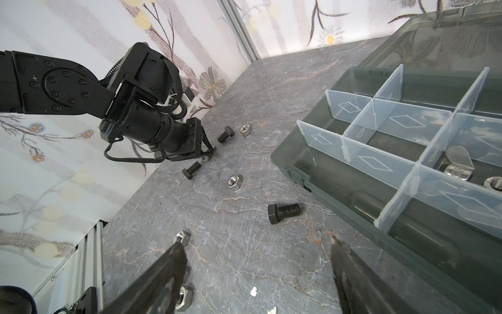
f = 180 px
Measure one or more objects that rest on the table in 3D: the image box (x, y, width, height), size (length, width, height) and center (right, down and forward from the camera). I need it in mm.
1. black hex bolt: [268, 203, 33, 22], [39, 19, 23], [45, 70, 236] mm

